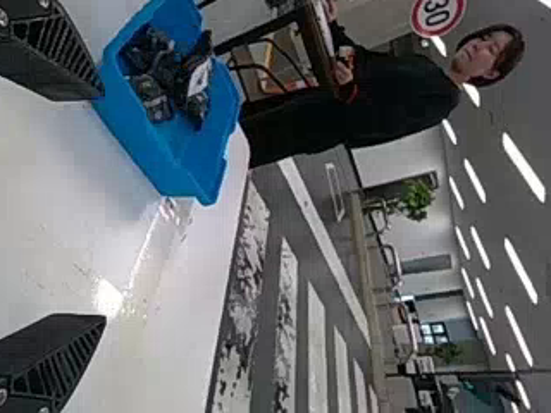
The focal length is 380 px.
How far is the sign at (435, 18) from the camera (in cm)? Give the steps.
Physical span: about 39.1 cm
Endpoints: (412, 18), (460, 18)
Span in pixels = 460 - 412 = 48 px
Distance = focal length * physical span / span in pixels = 380 * 39.1 / 48 = 309.5 cm
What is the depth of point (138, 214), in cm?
48.6
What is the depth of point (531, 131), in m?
4.546
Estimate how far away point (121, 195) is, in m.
0.465
